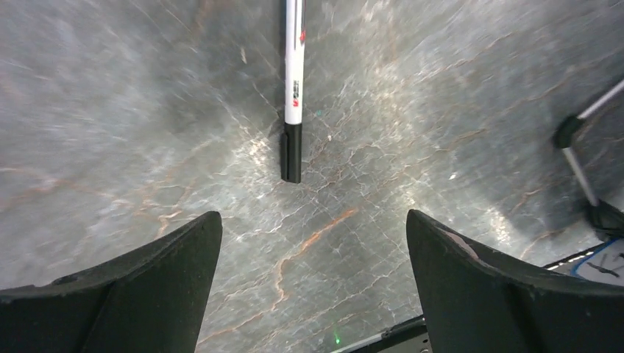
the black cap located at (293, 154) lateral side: left
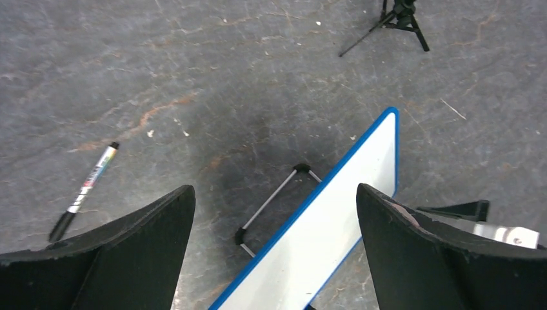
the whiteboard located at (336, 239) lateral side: right
